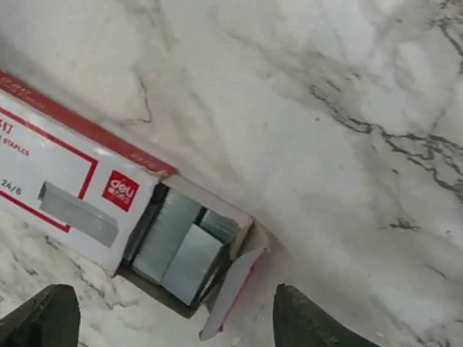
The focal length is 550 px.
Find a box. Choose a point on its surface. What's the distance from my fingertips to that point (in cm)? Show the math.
Where the fingertips would meet: pixel (174, 294), depth: about 14.9 cm
Box: pixel (84, 184), depth: about 16.7 cm
Ahead = object depth - fingertip depth = 16.7 - 14.9 = 1.8 cm
Right of the fingertips: about -2.8 cm
Down from the fingertips: about -3.1 cm
Total distance = sqrt(ahead^2 + right^2 + down^2) = sqrt(1.8^2 + (-2.8)^2 + (-3.1)^2) = 4.5 cm
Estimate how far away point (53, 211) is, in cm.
17.3
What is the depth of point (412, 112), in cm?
15.0
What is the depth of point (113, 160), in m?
0.163
